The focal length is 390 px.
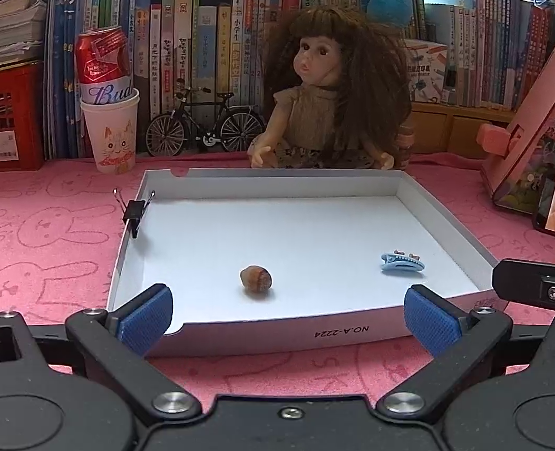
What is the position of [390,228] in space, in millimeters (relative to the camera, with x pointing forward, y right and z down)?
(402, 118, 4)

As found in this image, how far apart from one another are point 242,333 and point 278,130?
31.0 cm

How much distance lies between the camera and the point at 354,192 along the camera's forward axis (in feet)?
1.492

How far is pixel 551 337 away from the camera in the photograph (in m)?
0.074

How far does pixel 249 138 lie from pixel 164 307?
0.446 metres

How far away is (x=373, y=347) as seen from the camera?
0.260 meters

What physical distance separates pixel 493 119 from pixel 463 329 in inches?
24.82

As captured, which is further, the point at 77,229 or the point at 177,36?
the point at 177,36

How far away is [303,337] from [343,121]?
29.5cm

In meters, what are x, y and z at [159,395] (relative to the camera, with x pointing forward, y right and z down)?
(0.064, -0.021, 0.031)

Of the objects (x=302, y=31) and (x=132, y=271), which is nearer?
(x=132, y=271)

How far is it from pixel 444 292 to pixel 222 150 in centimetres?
36.1

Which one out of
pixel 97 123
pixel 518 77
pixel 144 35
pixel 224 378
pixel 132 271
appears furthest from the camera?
pixel 518 77

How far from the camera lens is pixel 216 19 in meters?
0.495

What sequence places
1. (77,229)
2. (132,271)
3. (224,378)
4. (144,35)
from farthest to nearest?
1. (144,35)
2. (77,229)
3. (132,271)
4. (224,378)

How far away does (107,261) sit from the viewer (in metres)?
0.318

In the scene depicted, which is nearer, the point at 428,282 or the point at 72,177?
the point at 428,282

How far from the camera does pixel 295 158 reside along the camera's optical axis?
0.501 meters

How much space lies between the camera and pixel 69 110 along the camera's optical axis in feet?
1.536

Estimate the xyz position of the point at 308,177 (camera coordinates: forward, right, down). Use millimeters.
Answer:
(437, 35, -54)

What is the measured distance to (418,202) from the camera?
16.58 inches

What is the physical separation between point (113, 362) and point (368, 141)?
43.6 centimetres

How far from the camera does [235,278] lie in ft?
1.028
